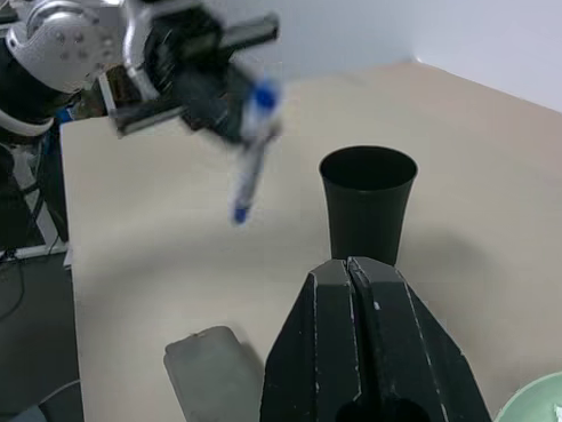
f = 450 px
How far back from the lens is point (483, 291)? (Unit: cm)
About 40 cm from the camera.

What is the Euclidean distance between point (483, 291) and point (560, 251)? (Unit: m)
About 0.11 m apart.

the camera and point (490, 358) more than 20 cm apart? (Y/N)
Y.

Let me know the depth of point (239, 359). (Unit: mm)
Estimated at 334 mm.

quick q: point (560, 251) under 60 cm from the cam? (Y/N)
Y.

